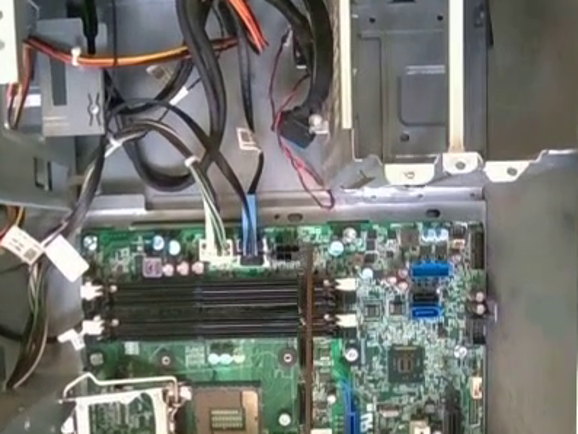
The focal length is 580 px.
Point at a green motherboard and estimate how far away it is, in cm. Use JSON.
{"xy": [406, 367], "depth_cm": 35.0}
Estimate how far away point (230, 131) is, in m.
0.350
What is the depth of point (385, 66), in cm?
35.1
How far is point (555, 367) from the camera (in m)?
0.266
